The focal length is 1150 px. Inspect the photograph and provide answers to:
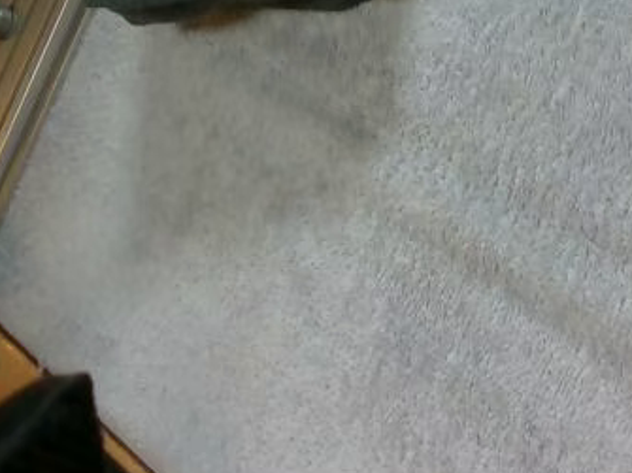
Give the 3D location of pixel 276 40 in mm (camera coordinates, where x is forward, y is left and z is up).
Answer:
(517, 18, 88)

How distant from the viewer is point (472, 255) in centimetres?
42.1

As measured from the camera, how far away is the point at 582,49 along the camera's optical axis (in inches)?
15.96

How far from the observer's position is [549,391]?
389 millimetres

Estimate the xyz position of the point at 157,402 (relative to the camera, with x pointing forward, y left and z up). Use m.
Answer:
(0.523, 0.069, -0.073)

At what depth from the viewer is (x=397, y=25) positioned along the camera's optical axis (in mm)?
469

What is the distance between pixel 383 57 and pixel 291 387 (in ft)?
0.459

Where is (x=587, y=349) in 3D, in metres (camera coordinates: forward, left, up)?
(0.381, -0.091, -0.038)

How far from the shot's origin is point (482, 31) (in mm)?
438

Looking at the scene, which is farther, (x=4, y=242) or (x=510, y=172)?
(x=4, y=242)

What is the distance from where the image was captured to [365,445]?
1.440ft

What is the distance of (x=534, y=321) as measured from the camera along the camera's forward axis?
0.398 m

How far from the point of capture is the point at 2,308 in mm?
617

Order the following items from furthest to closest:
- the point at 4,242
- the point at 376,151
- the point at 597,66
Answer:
1. the point at 4,242
2. the point at 376,151
3. the point at 597,66

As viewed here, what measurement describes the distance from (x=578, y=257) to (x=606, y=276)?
1.3 cm

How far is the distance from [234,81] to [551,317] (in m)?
0.207

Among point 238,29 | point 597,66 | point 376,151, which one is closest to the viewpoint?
point 597,66

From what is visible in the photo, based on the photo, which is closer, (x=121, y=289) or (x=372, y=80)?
(x=372, y=80)

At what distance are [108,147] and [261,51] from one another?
0.107 meters

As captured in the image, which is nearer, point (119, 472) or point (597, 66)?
point (597, 66)

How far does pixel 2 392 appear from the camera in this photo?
0.603 meters

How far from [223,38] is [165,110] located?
0.047 m

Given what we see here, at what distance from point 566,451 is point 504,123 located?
0.400 feet
